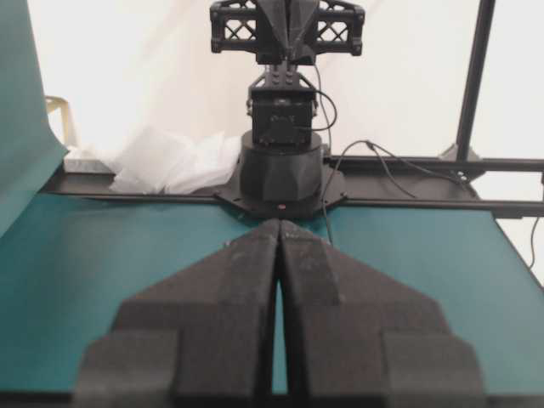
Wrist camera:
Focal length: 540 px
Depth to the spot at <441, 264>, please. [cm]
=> 69.3 cm
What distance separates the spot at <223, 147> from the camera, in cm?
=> 102.3 cm
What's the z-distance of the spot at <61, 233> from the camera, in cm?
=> 77.1 cm
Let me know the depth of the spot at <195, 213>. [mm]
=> 823 mm
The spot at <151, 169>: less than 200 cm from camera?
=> yes
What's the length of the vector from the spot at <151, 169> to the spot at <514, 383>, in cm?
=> 65.2 cm
